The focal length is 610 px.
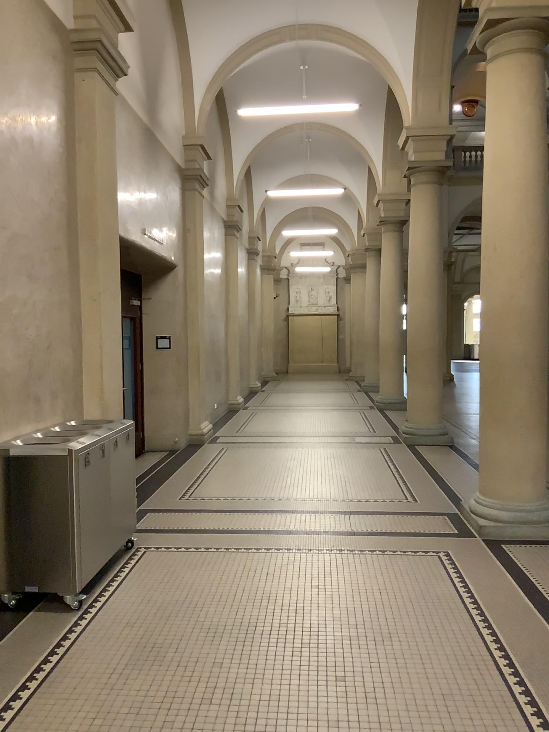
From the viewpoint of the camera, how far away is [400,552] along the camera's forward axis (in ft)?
14.9

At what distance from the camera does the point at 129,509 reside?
4512 millimetres

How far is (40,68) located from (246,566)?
387 cm

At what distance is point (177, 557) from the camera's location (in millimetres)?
4492

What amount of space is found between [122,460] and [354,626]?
77.8 inches

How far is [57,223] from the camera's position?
487cm

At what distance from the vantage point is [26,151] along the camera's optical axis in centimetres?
417

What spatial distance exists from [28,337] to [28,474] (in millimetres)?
1055

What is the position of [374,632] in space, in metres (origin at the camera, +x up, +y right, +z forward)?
(-1.51, 0.56, 3.36)

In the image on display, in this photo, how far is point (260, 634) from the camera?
11.0 ft

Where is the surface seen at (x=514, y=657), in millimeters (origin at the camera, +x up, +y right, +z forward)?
(-1511, 1217, 3068)

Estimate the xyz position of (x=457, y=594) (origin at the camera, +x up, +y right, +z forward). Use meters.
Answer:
(-1.47, 1.15, 3.79)

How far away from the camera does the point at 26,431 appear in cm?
424

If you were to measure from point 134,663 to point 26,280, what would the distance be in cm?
260

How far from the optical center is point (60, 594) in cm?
377

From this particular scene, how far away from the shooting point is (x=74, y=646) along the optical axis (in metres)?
3.25
